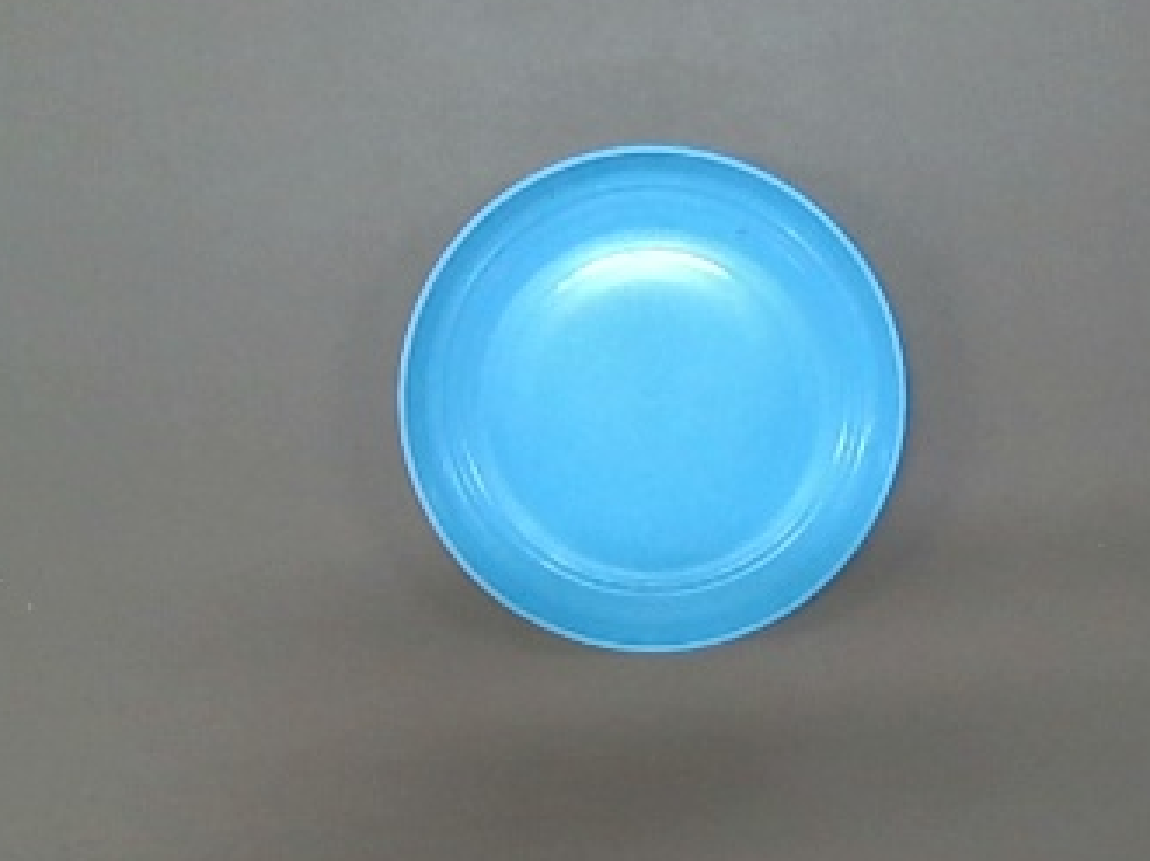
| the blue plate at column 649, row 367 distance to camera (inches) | 21.4 |
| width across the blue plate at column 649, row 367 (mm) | 196 |
